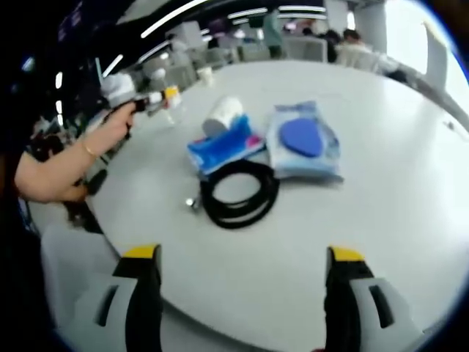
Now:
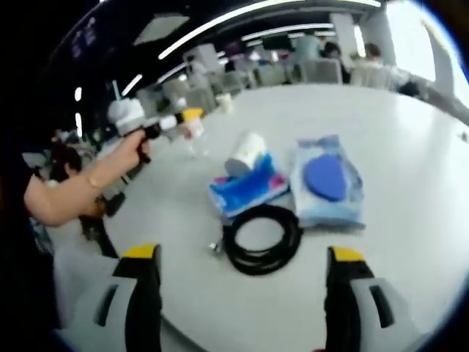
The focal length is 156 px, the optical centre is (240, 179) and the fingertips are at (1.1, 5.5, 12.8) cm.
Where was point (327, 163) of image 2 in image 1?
[304, 125]
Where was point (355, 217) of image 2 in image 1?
[332, 170]
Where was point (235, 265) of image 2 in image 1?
[213, 219]
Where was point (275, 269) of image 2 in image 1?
[253, 221]
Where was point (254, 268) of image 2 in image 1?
[232, 221]
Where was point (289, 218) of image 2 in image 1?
[265, 173]
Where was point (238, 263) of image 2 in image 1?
[216, 217]
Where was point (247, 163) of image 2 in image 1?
[224, 123]
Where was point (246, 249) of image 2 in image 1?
[223, 202]
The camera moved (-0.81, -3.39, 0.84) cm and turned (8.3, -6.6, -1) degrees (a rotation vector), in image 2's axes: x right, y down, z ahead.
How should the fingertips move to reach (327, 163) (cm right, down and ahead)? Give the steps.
In image 1: (304, 125)
Lens distortion: too large to triangulate
Estimated depth ≈ 25.9 cm
Right of the camera ≈ 16.3 cm
Down from the camera ≈ -2.9 cm
From the fingertips = (right, down, depth) − fingertips = (16.3, -2.9, 25.9) − (1.1, 5.5, 12.8) = (15.2, -8.4, 13.1) cm
Between the fingers? no
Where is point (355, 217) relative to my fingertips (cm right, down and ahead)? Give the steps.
In image 1: (332, 170)
Lens distortion: too large to triangulate
Estimated depth ≈ 16.4 cm
Right of the camera ≈ 15.5 cm
Down from the camera ≈ 5.2 cm
From the fingertips = (right, down, depth) − fingertips = (15.5, 5.2, 16.4) − (1.1, 5.5, 12.8) = (14.4, -0.3, 3.6) cm
Between the fingers? no
